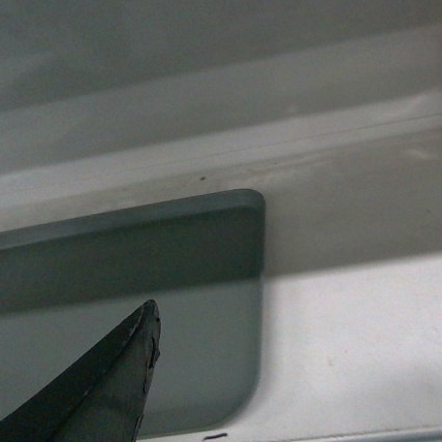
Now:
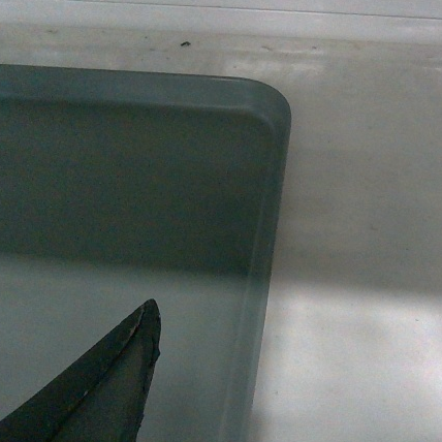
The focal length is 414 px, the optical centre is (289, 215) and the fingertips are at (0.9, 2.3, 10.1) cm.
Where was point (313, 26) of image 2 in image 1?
[274, 151]
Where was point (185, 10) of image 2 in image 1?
[200, 160]
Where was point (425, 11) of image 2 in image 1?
[344, 128]
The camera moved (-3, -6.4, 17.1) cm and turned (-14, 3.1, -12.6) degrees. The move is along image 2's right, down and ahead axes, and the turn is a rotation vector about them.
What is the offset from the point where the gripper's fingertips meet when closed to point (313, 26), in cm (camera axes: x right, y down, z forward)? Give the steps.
Same point in image 1: (274, 151)
Lens distortion: small
With the camera's turn undone = (274, 151) rotated by (14, -3.1, 12.6) degrees = (277, 37)
Parallax in x = 277 - 313 = -36 px
Pixels from centre = 277 - 289 = -12 px
Depth = (focal length * move right - pixels from centre * move ahead) / parallax = (414 * (-3) - (-12) * 17.1) / (-36) = (-1242 - (-205.2)) / (-36) = -1036.8 / (-36) = 28.8 cm
Right of the camera = (x - centre x) * depth / focal length = (313 - 289) * 28.8 / 414 = 1.7 cm
Down from the camera = (y - centre y) * depth / focal length = (26 - 215) * 28.8 / 414 = -13.1 cm
From the fingertips = (right, down, depth) - fingertips = (1.7, -13.1, 28.8) - (0.9, 2.3, 10.1) = (0.8, -15.4, 18.7) cm
Between the fingers? no
